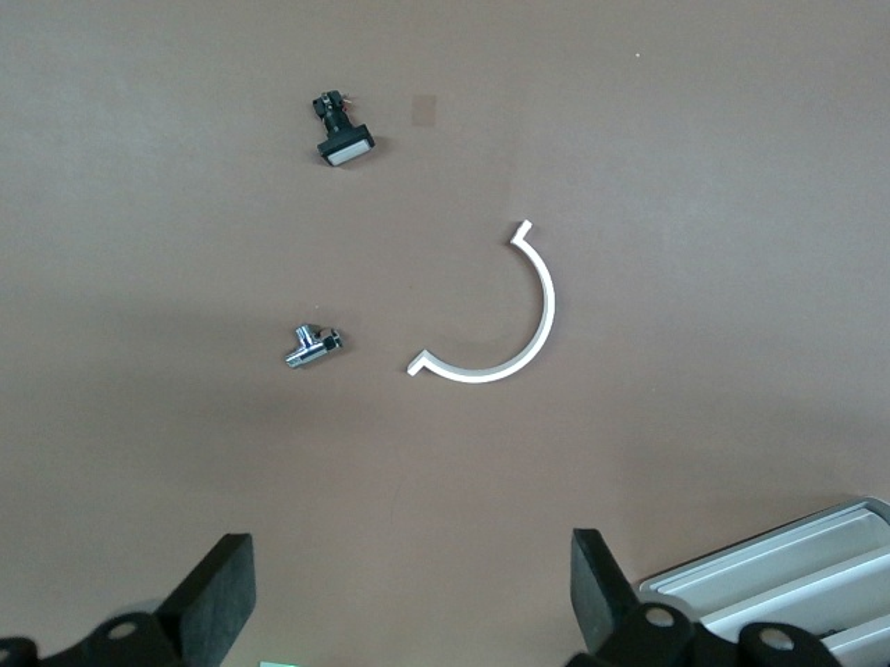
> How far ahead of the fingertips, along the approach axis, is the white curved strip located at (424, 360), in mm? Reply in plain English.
The approach depth from the fingertips to the white curved strip located at (424, 360) is about 393 millimeters.
